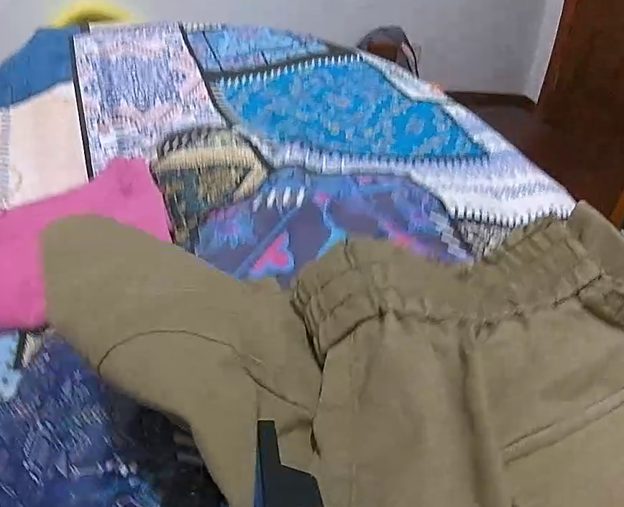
Question: Estimate, in the real 3D scene, the distance from the point at (569, 477) to the bed seen at (349, 106). Report lengths in mm.
Answer: 451 mm.

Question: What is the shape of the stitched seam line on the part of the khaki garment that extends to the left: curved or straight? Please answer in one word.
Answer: Curved

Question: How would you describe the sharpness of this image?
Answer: The image is somewhat soft and blurry, with fine details not clearly resolved.

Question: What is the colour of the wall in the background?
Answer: The wall in the background is a pale greyish white.

Question: Give me the depth of the bed seen at (349, 106). Report lengths in mm.
Answer: 503 mm.

Question: Is it the point at (569, 477) or the point at (280, 229) that's closer to the camera?
Answer: The point at (569, 477).

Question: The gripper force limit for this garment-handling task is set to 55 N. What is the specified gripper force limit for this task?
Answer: The limit is 55 N.

